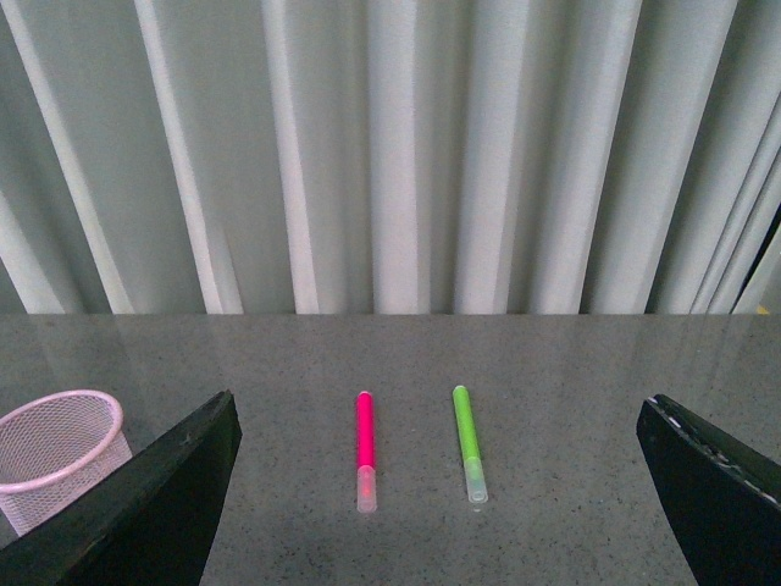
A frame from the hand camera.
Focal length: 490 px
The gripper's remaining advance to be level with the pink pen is 23.4 centimetres.
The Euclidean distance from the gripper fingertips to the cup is 38.2 centimetres.
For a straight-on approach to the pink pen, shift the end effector 3.3 centimetres left and 26.2 centimetres down.
